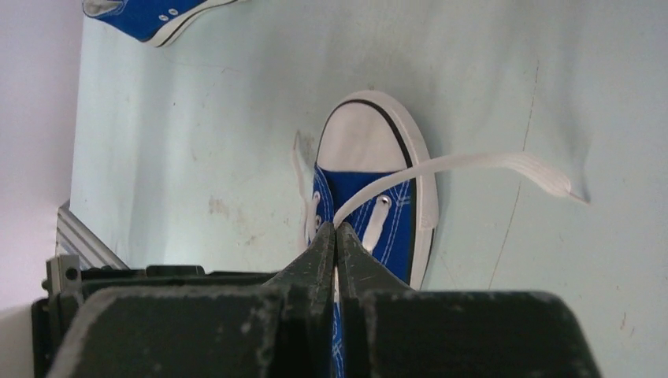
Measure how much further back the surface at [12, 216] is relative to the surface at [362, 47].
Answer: around 32.8 centimeters
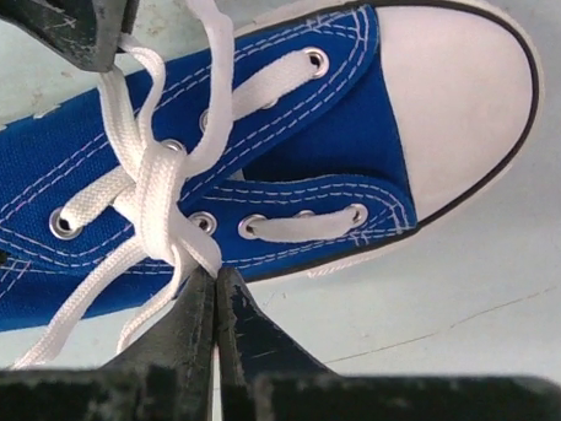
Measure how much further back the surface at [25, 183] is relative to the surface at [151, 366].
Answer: around 6.2 centimeters
